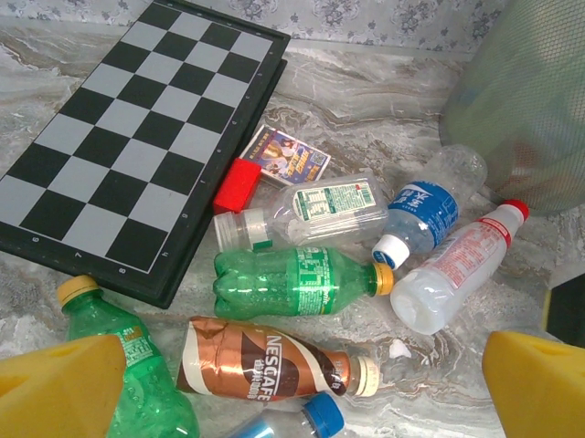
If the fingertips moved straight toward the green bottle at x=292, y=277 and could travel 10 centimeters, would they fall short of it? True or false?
True.
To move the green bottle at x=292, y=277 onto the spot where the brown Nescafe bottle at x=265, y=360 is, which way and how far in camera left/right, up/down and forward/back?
Left: 2.0 centimeters; down: 5.8 centimeters; back: 2.8 centimeters.
